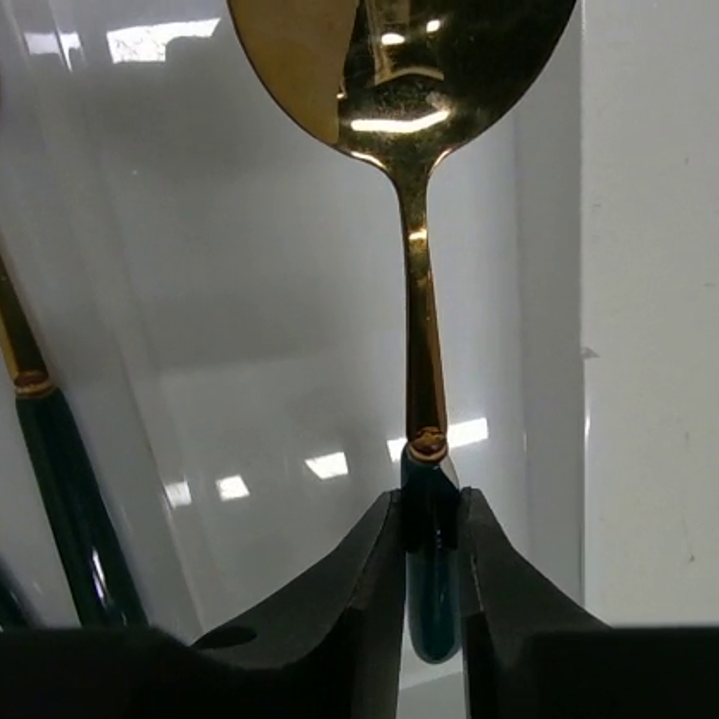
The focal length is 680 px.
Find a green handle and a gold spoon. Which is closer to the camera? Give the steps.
Green handle: pixel (97, 571), depth ≈ 17.5 cm
Gold spoon: pixel (394, 81), depth ≈ 10.4 cm
Comparison: 10.4 < 17.5
Answer: gold spoon
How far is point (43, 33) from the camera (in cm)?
13.2
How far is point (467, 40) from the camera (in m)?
0.103
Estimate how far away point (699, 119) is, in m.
0.191
